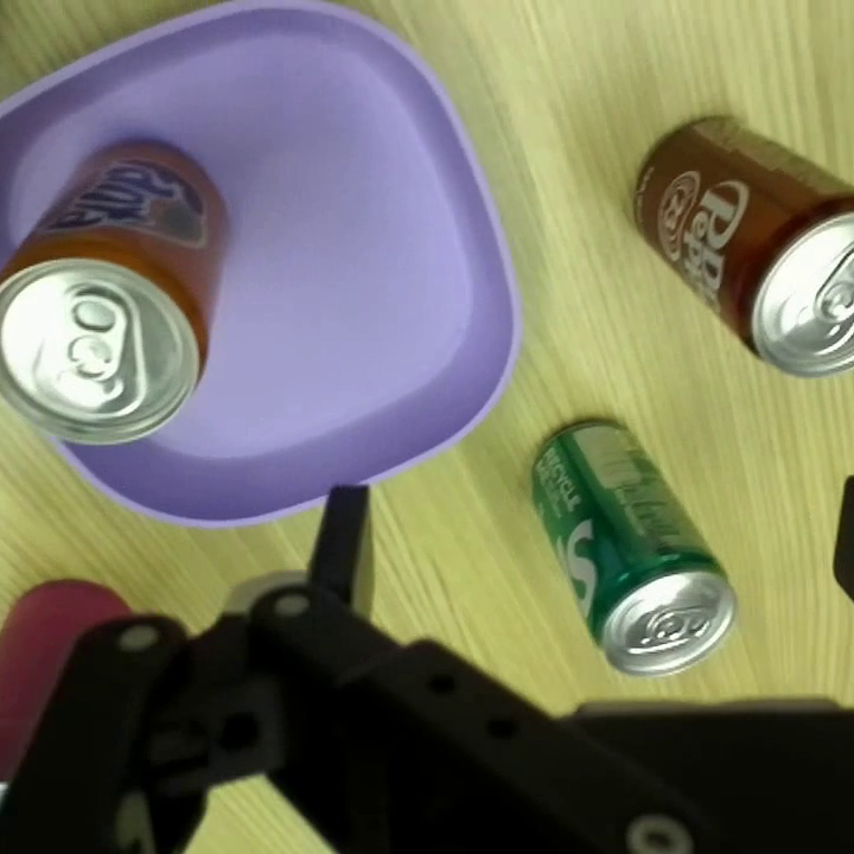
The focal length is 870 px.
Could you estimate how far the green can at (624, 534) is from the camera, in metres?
0.330 m.

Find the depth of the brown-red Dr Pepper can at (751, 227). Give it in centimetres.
Maybe 26.1 cm.

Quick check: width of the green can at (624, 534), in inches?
2.1 in

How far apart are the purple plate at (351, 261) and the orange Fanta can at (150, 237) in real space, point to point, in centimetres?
Around 11.4 cm.

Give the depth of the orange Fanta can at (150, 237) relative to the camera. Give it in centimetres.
Its depth is about 23.0 cm.

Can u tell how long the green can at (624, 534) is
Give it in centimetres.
I'd put the green can at (624, 534) at 11.2 cm.

